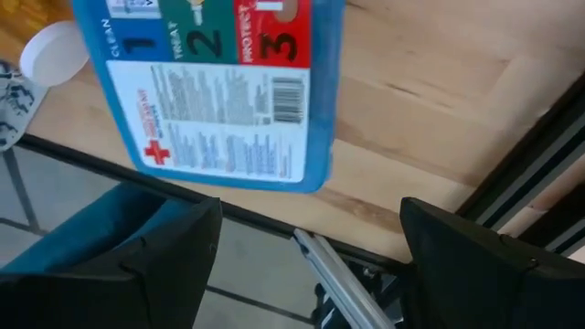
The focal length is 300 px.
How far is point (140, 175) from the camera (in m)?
0.266
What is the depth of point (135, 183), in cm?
27.0
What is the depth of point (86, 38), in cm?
15.7
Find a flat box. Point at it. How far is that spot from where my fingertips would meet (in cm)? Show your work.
Where the fingertips would meet: pixel (320, 215), depth ≈ 10.9 cm
Flat box: pixel (215, 87), depth ≈ 15.9 cm
Ahead = object depth - fingertip depth = 15.9 - 10.9 = 5.0 cm
Right of the fingertips ≈ -5.2 cm
Down from the fingertips ≈ -6.0 cm
Straight-line distance = sqrt(ahead^2 + right^2 + down^2) = sqrt(5.0^2 + (-5.2)^2 + (-6.0)^2) = 9.4 cm
